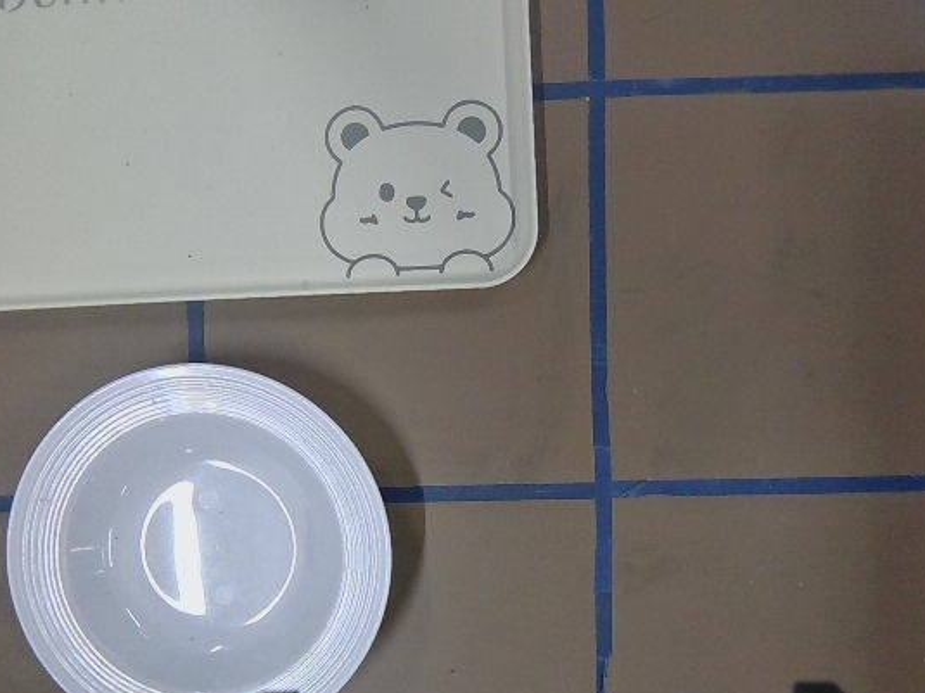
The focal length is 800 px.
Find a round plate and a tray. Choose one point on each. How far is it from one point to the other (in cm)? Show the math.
Round plate: pixel (199, 540), depth ≈ 48.0 cm
Tray: pixel (130, 151), depth ≈ 47.4 cm
Gap across the image ≈ 23.6 cm
Depth gap = 48.0 - 47.4 = 0.6 cm
Straight-line distance = √(gap across the image² + depth gap²) = √(23.6² + 0.6²) = 23.6 cm
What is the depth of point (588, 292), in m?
0.473
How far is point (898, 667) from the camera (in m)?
0.478
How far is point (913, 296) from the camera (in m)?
0.468
